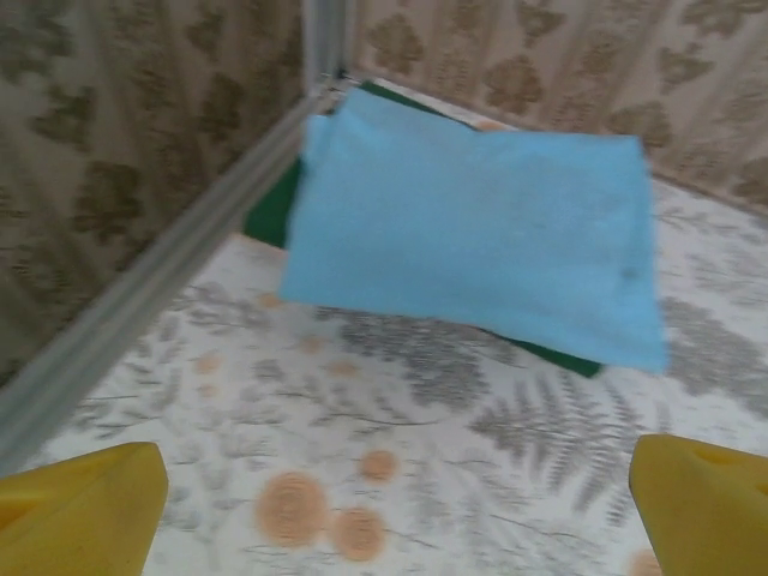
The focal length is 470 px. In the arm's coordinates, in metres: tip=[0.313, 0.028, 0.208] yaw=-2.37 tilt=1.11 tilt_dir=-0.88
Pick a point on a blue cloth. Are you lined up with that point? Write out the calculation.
Blue cloth: pixel (516, 234)
Spot straight below the gripper: (342, 574)
Error right in the image ≈ 0.106 m
Error up in the image ≈ 0.195 m
Image right, in the arm's axes = (cos(yaw), sin(yaw)) = (cos(-2.37), sin(-2.37)) = (-0.717, -0.697)
Image up, in the arm's axes = (-sin(yaw), cos(yaw)) = (0.697, -0.717)
Move = error right × image right + error up × image up = 0.106 × (-0.717, -0.697) + 0.195 × (0.697, -0.717) = (0.060, -0.214) m
Goal = tip + move = (0.313, 0.028) + (0.060, -0.214) = (0.373, -0.186) m
Length of the move = √(0.060² + (-0.214)²) = 0.222 m
Lined up (within 0.02 m)? 0.222 ≥ 0.02, so no
